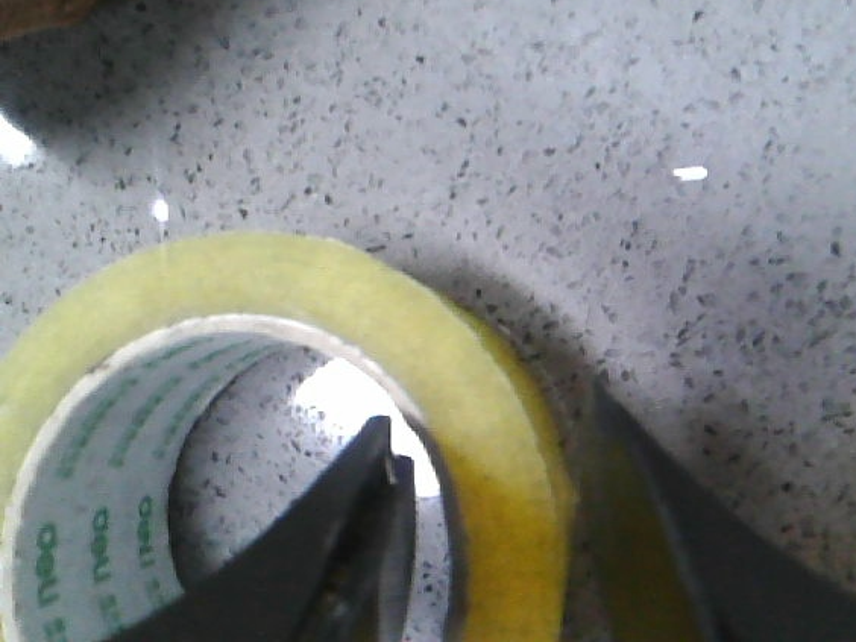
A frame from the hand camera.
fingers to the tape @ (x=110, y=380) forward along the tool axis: 18 millimetres.
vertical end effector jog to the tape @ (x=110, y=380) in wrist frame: Up by 5 millimetres.
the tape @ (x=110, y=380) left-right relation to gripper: Left.
